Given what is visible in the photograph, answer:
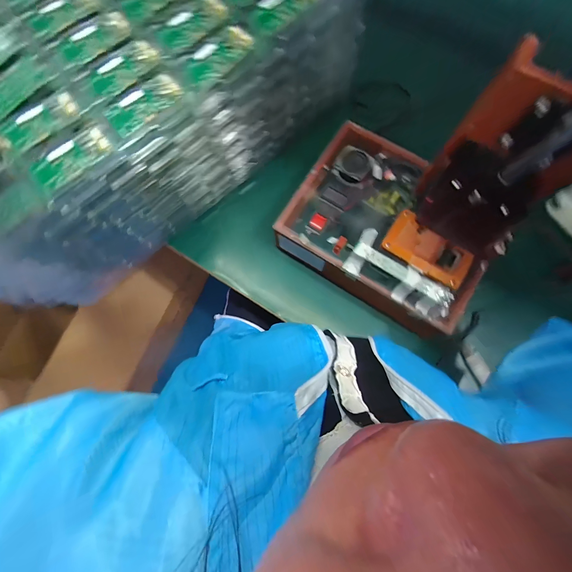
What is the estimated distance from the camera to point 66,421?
0.805ft

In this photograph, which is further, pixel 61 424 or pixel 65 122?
pixel 65 122

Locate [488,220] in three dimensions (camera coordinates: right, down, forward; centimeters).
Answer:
(24.4, -7.8, 33.1)

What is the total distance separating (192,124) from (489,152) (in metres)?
0.350

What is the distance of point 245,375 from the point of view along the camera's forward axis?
0.864 ft

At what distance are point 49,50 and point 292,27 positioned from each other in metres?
0.333

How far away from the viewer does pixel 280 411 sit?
20.4 centimetres

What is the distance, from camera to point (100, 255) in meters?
0.431

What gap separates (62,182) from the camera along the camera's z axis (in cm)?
33.2

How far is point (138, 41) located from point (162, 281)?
2.435 ft

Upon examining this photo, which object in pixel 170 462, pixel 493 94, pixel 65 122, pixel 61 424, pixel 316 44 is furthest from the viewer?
pixel 316 44

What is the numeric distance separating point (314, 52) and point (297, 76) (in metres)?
0.039

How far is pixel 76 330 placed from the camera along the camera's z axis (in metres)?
0.878

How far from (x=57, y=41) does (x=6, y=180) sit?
0.691 feet

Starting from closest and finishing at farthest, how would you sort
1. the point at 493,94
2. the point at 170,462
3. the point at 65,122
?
the point at 170,462, the point at 493,94, the point at 65,122

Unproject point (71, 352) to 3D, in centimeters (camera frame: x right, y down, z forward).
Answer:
(-68.4, 21.3, 87.8)

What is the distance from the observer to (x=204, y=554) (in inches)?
5.76

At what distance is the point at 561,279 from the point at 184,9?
2.310ft

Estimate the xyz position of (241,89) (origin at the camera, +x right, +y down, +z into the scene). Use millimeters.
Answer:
(-60, -264, 368)

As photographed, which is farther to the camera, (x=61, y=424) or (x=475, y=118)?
(x=475, y=118)

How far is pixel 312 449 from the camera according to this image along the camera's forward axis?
0.196 metres

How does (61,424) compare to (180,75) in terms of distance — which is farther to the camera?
(180,75)

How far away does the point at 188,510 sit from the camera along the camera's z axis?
0.162 metres
